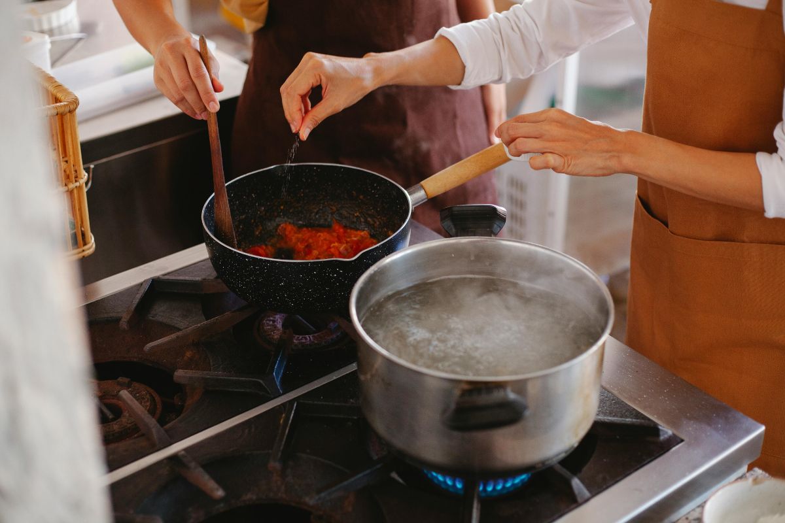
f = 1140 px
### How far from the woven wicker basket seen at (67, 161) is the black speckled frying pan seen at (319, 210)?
About 29.3 cm.

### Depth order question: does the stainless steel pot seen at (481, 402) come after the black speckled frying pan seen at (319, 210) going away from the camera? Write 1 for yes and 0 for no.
0

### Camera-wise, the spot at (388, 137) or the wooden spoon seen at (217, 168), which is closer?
The wooden spoon seen at (217, 168).

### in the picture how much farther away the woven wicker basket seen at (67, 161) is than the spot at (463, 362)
About 25.8 cm.

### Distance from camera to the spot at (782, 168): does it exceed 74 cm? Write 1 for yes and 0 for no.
1

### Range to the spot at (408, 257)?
About 106.8 cm.

